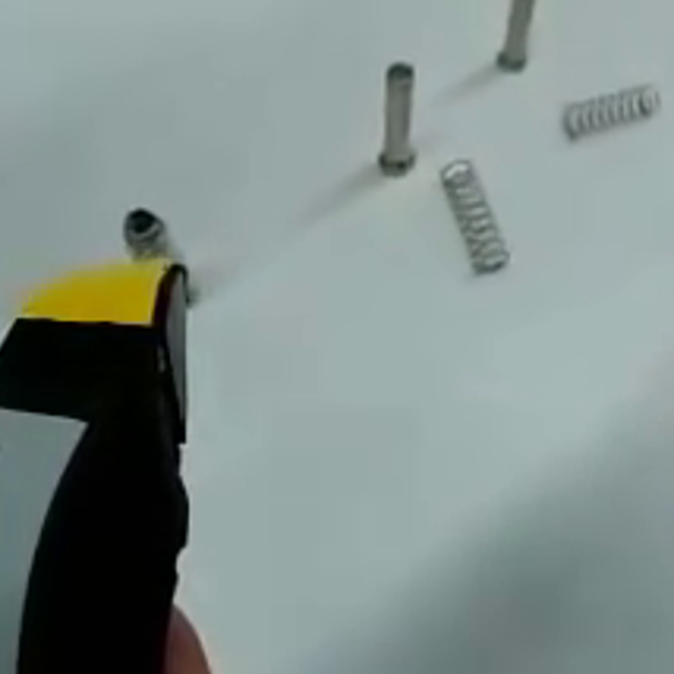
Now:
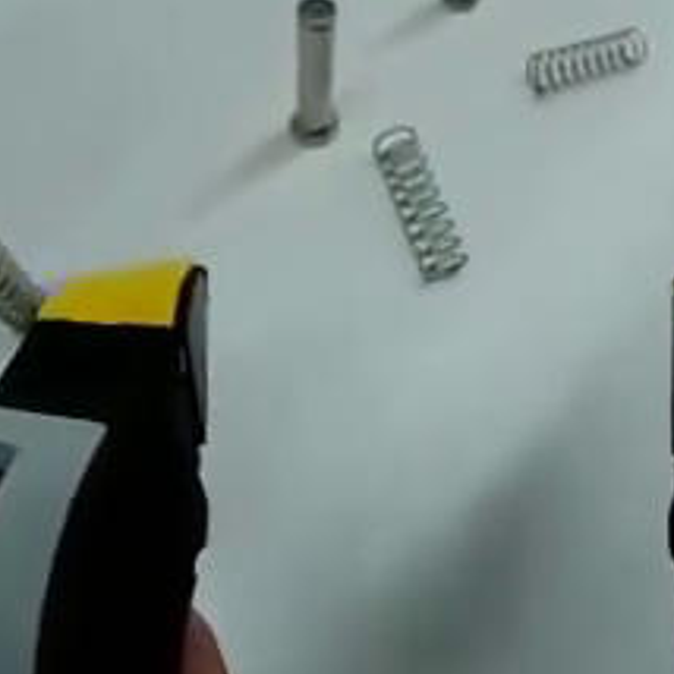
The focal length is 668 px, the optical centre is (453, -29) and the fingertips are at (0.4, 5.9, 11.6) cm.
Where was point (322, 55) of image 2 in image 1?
[404, 107]
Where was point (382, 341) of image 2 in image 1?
[444, 340]
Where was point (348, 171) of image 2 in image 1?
[421, 195]
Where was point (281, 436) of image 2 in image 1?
[351, 433]
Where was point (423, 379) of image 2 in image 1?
[480, 377]
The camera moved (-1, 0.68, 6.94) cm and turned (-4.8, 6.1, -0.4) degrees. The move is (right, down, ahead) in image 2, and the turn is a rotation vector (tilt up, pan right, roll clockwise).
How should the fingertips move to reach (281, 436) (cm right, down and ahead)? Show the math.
Same point in image 1: (351, 433)
Lens distortion: too large to triangulate
Depth by eye ≈ 14.2 cm
Right of the camera ≈ -4.6 cm
Down from the camera ≈ 12.3 cm
Offset = (right, down, depth) − fingertips = (-4.6, 12.3, 14.2) − (0.4, 5.9, 11.6) = (-5.0, 6.4, 2.6) cm
Would the fingertips close on that exact spot? no
